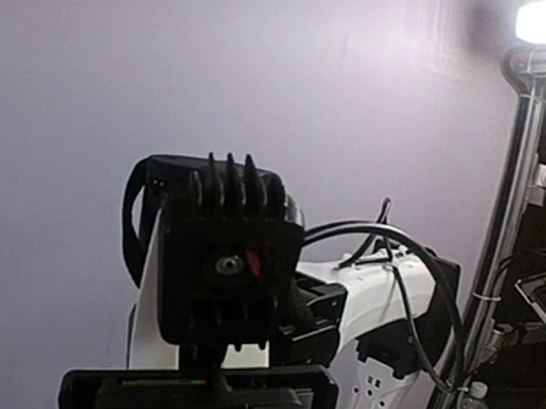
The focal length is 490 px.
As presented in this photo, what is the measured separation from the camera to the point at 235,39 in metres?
0.619

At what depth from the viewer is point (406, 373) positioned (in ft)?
1.523

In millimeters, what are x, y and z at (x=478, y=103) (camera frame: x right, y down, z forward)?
(303, -155, 676)

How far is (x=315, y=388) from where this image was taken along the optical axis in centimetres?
17.5

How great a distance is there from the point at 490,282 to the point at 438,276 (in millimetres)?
334

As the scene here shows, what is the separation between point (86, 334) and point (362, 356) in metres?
0.408

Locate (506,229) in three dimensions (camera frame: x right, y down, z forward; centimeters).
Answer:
(35.9, 2.9, 69.8)

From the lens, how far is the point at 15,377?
0.657m

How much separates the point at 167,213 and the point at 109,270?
581mm

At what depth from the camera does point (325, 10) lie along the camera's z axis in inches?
24.64

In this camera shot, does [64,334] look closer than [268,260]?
No

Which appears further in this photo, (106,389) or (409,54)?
(409,54)

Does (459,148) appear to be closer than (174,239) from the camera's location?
No

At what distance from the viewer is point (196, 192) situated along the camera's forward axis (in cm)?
11.4

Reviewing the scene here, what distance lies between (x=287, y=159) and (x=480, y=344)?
435 mm

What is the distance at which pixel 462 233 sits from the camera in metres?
0.709

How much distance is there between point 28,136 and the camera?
1.981ft

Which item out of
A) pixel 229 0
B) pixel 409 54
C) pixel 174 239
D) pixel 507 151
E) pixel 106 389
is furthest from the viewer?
pixel 507 151

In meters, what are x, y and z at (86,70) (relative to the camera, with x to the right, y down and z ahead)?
(-0.242, -0.183, 0.600)

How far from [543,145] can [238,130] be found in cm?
46.1

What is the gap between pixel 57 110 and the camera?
0.604m

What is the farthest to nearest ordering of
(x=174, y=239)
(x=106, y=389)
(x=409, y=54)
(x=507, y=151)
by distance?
(x=507, y=151)
(x=409, y=54)
(x=106, y=389)
(x=174, y=239)

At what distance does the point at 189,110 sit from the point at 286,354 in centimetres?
43.4
